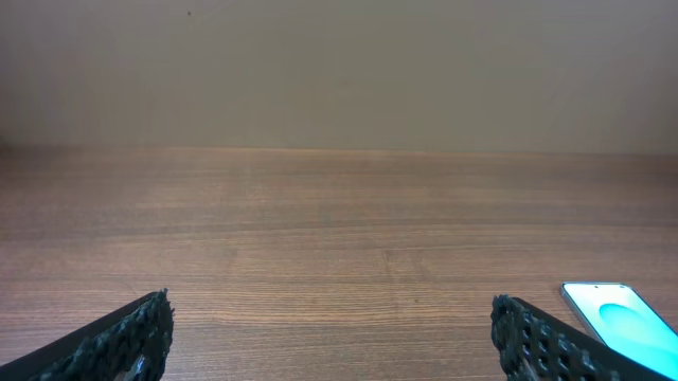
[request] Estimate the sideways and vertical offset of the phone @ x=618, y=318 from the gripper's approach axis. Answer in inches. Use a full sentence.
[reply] In the gripper frame, pointing the fingers straight at the phone @ x=618, y=318 calls for a shift of 9.9 inches right and 6.5 inches down.
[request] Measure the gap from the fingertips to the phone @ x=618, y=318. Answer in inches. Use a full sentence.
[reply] The separation between the fingertips and the phone @ x=618, y=318 measures 13.3 inches.
